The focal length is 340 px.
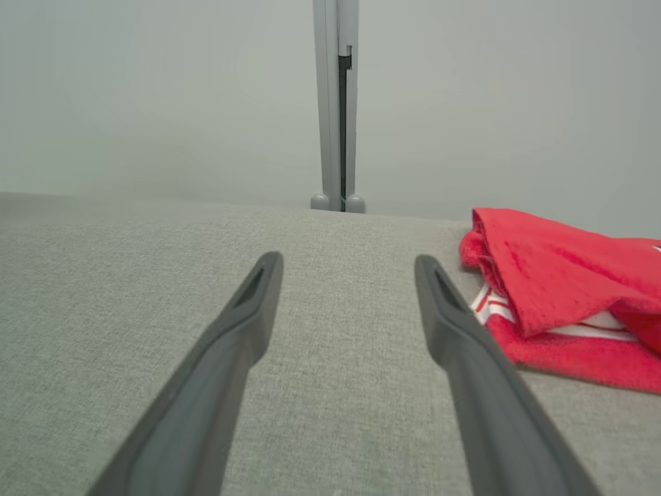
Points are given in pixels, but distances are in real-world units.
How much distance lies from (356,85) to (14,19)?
2.110 ft

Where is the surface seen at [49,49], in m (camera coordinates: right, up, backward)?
(-0.520, 0.367, -0.631)

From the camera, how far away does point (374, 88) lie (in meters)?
0.548

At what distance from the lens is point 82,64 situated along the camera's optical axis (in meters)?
0.634

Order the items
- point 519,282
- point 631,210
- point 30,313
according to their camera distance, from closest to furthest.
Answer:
point 519,282 < point 30,313 < point 631,210

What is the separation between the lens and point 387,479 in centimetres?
15.0

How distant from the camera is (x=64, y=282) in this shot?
0.894 ft

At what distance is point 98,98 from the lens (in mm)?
665

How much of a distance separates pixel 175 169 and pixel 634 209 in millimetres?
879

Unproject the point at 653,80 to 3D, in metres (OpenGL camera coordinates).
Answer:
(0.476, 0.248, -0.446)

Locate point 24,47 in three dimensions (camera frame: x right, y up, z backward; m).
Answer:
(-0.578, 0.377, -0.640)

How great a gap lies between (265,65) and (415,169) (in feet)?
1.021

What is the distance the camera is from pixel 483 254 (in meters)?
0.261

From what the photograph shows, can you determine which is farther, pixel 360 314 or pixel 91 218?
pixel 91 218

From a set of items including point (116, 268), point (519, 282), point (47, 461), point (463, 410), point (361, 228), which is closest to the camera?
point (463, 410)

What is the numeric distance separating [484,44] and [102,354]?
582 millimetres

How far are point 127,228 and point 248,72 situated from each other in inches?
14.33

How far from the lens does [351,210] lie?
2.213ft

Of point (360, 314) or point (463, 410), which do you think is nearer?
point (463, 410)

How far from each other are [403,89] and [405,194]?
0.188 m

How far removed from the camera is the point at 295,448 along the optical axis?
163 millimetres

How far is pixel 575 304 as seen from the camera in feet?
0.607

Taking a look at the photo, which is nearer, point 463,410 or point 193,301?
point 463,410
